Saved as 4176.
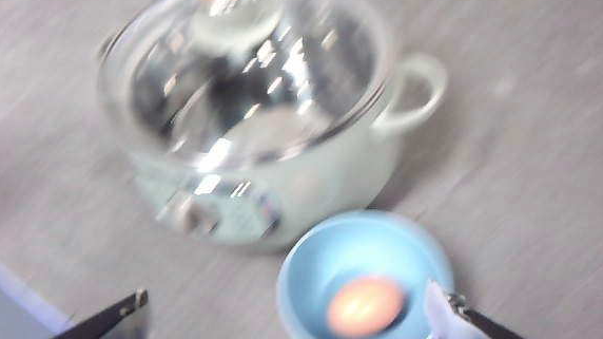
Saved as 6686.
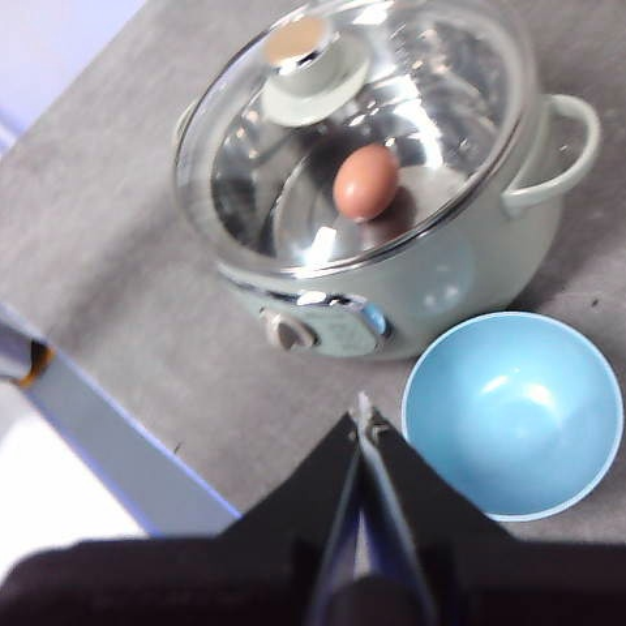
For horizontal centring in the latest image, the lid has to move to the left.
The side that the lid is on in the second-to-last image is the left.
